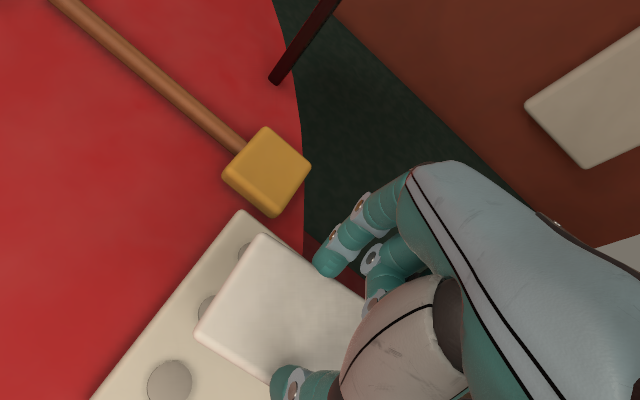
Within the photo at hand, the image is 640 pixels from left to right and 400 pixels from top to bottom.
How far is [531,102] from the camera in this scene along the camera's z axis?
1.723 meters

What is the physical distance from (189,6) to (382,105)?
1.551 metres

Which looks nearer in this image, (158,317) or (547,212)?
(158,317)

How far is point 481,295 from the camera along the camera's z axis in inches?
3.31

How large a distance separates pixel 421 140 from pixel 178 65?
1.675 meters

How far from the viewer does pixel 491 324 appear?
0.257 feet

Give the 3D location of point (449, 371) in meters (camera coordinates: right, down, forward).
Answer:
(0.029, 0.039, 0.092)

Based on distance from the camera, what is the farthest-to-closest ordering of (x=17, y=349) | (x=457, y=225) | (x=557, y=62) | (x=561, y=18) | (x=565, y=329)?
1. (x=557, y=62)
2. (x=561, y=18)
3. (x=17, y=349)
4. (x=457, y=225)
5. (x=565, y=329)

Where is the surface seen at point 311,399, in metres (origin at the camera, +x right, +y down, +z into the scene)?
(-0.003, 0.066, 0.134)

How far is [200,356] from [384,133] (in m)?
1.599

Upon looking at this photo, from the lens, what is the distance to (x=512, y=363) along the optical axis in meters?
0.072

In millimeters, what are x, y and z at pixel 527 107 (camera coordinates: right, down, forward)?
(892, -397, 1740)

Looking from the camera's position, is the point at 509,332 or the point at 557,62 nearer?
the point at 509,332

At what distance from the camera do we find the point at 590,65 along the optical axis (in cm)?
154.3

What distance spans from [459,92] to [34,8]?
1900 millimetres

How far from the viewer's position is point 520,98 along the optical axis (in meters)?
1.826

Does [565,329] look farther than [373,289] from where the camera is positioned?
No

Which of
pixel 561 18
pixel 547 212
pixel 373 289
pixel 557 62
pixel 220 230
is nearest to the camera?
pixel 373 289

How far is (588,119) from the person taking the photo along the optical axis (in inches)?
65.71

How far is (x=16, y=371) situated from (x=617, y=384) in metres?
0.226

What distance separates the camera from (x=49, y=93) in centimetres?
24.6

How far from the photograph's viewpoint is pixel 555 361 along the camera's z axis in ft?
0.221

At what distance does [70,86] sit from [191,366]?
18.7 cm
